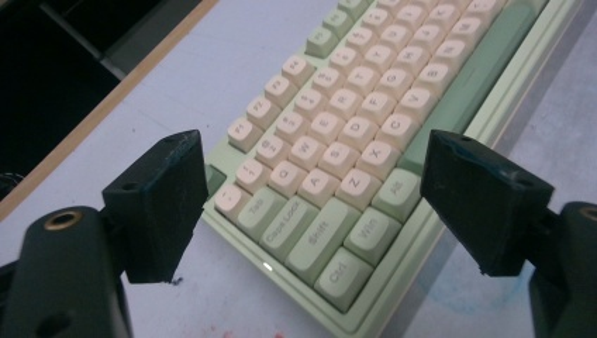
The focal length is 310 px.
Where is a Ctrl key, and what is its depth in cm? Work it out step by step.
Pixel: (345, 275)
Edges: (328, 301), (357, 257)
Apparent span = sqrt((357 - 328)**2 + (301 - 257)**2) = 53 px
True span ~ 2.2 cm
Distance from the camera = focal length * true span / apparent span = 310 * 2.2 / 53 = 12.9 cm
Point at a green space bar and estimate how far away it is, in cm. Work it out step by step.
Pixel: (452, 114)
Edges: (455, 79), (483, 98)
Apparent span = sqrt((483 - 455)**2 + (98 - 79)**2) = 34 px
True span ~ 1.7 cm
Distance from the camera = focal length * true span / apparent span = 310 * 1.7 / 34 = 15.5 cm
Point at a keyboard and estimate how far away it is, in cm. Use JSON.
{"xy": [407, 66], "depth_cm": 17.6}
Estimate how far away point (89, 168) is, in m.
0.317
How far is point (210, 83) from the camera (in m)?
0.309
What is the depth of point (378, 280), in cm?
13.0
